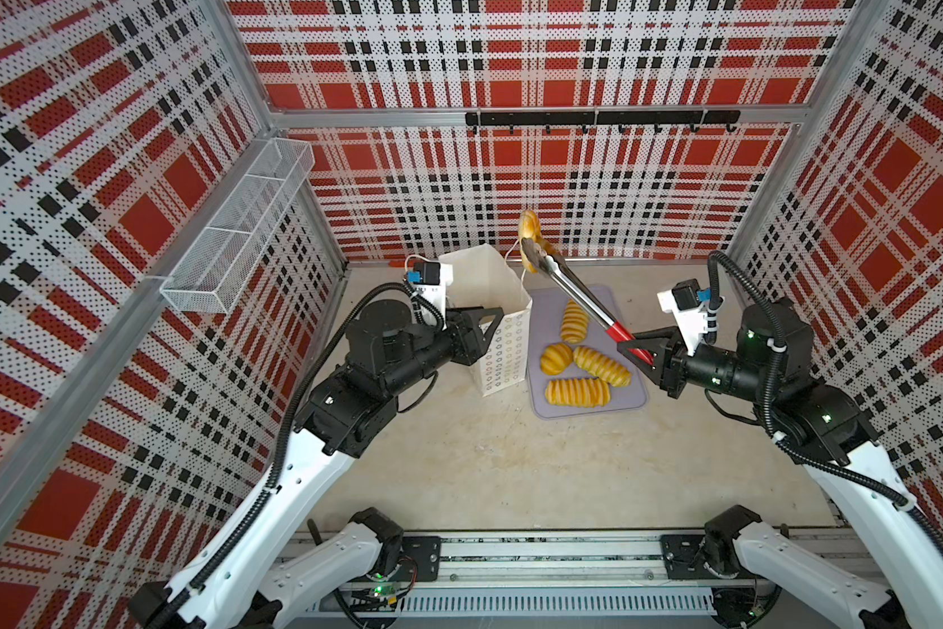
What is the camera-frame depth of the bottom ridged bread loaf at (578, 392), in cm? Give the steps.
Real size ≈ 14.9 cm
Edges: (544, 392), (611, 392)
Size in pixels = 611 - 544 = 67 px
Focal length ≈ 410 px
Distance = focal length × real size / size in pixels = 410 × 14.9 / 67 = 91.2 cm
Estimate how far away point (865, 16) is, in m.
0.762
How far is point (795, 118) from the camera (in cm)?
91.2
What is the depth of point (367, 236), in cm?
120.7
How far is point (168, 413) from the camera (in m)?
0.665
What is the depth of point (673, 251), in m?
1.247
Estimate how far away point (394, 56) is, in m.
0.830
